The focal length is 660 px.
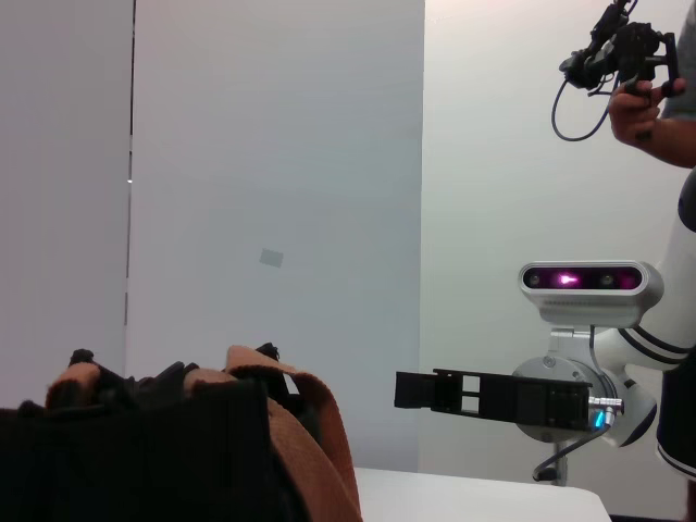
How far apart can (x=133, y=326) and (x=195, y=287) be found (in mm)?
92

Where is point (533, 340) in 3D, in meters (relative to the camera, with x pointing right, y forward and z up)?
(0.556, 1.920, -0.222)

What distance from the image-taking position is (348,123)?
80.9 centimetres

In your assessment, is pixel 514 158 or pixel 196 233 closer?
pixel 196 233

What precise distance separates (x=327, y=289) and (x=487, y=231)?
1.233 m

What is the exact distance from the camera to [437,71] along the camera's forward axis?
1.975m

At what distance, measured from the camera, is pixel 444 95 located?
196.7cm

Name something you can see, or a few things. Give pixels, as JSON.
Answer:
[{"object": "bag", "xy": [141, 457]}]

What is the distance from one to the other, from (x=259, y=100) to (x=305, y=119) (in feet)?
0.203

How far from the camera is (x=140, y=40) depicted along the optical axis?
836mm

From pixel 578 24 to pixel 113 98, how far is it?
1563mm

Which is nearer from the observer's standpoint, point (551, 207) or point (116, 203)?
point (116, 203)

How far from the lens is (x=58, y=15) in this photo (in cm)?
71.7

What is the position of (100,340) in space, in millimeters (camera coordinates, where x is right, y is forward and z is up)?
(-287, 797, -92)

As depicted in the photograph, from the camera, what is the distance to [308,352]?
80.3 cm

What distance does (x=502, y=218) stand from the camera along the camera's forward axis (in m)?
1.943

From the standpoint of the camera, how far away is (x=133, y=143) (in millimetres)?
830
